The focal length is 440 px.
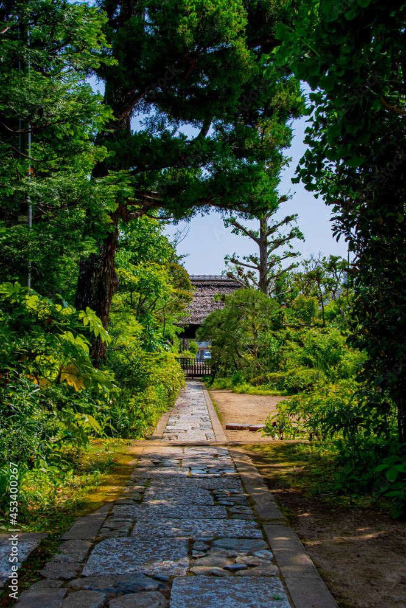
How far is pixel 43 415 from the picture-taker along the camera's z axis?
3598 mm

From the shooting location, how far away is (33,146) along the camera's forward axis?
193 inches

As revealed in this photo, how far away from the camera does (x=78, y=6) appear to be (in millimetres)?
4836

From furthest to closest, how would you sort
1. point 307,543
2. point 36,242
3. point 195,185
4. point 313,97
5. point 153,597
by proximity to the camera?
point 195,185 → point 36,242 → point 313,97 → point 307,543 → point 153,597

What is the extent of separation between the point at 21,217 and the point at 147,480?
310 centimetres

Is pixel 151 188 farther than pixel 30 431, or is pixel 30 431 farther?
pixel 151 188

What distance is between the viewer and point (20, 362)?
12.8 feet

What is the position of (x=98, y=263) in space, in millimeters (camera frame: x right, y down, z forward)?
(-1752, -677, 7281)

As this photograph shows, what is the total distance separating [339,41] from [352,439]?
335 cm

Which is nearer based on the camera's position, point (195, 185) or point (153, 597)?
point (153, 597)

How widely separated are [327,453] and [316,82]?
13.7ft

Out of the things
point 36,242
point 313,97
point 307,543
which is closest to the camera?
point 307,543

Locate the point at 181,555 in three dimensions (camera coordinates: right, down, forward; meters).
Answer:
(-0.13, 1.59, 2.75)

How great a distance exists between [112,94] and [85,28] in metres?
2.61

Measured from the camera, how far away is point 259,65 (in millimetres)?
7332

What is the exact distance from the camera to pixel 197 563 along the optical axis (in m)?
2.63

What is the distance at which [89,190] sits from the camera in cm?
488

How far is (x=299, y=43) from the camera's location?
3.04m

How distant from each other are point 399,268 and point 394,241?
11.0 inches

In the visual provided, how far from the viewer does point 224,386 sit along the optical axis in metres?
17.0

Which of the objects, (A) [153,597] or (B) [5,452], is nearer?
(A) [153,597]

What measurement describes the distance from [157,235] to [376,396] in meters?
8.38

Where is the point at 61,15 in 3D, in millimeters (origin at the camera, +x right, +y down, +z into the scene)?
(-1545, -3147, 4742)
